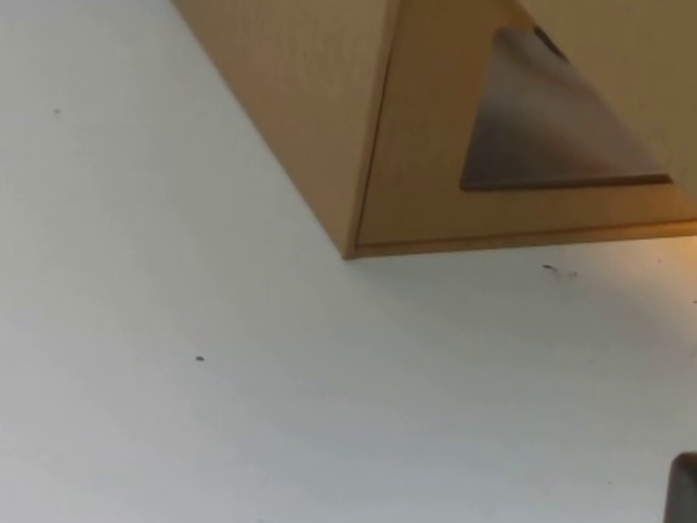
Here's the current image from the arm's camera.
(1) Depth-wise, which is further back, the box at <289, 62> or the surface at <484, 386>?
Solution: The box at <289, 62>, it's more distant.
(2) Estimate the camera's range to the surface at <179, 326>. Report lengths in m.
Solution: 0.324 metres from the camera.
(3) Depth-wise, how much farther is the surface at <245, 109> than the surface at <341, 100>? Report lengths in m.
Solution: That's about 0.103 metres.
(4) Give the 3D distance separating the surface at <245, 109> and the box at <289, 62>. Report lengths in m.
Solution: That's roughly 0.063 metres.
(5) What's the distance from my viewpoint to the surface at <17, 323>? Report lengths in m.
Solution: I'd estimate 0.313 metres.
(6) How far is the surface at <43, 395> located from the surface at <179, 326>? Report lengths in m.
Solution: Around 0.052 metres.
